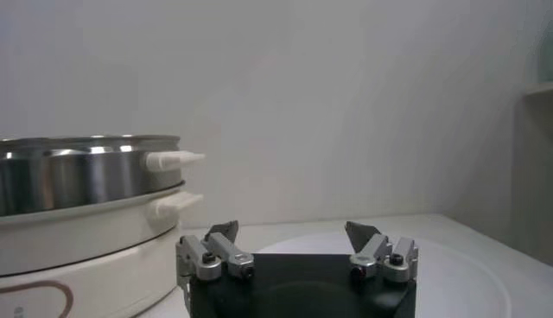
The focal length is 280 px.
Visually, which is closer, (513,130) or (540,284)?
(540,284)

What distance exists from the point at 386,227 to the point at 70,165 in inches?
22.80

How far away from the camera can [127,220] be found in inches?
12.61

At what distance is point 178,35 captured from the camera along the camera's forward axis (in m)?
0.693

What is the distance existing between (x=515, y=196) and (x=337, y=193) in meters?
0.453

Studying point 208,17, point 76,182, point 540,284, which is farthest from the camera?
point 208,17

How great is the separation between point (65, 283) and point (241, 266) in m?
0.243

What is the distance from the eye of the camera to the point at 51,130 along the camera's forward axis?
72.5 cm

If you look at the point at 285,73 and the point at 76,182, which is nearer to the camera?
the point at 76,182

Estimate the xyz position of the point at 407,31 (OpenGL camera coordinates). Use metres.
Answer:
(0.308, 0.310, -0.677)

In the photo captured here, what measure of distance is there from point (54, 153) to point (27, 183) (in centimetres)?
3.6

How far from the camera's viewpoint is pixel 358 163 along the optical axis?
70.6 centimetres

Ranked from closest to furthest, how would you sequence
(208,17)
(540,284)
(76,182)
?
1. (76,182)
2. (540,284)
3. (208,17)

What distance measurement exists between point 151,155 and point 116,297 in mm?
162

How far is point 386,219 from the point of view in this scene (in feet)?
2.269

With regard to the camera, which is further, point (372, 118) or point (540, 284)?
point (372, 118)

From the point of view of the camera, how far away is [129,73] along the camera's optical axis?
2.318 ft

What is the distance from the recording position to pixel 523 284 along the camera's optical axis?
0.356 metres

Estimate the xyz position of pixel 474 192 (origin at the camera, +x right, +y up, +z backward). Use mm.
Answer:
(494, -81, -710)

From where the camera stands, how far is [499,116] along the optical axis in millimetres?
694

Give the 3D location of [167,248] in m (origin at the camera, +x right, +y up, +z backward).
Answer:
(-0.149, -0.117, -0.373)

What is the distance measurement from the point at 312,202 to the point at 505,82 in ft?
1.825

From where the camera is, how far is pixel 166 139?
378 mm
